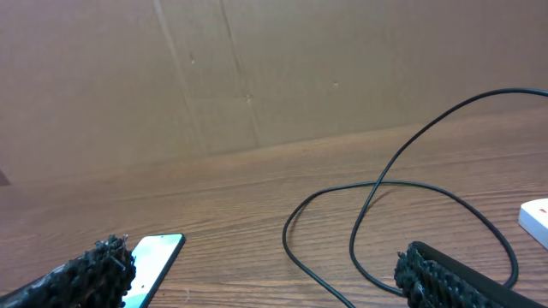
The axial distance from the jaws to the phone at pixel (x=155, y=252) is 222 millimeters.
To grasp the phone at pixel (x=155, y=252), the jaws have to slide left.
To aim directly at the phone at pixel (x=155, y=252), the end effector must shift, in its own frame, down.
